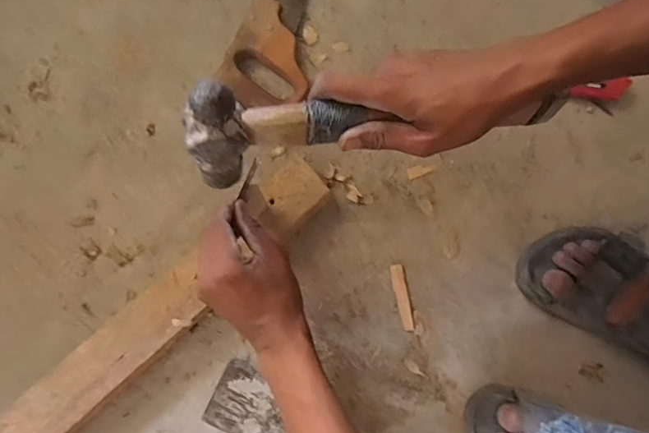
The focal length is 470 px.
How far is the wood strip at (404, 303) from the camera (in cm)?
53.7
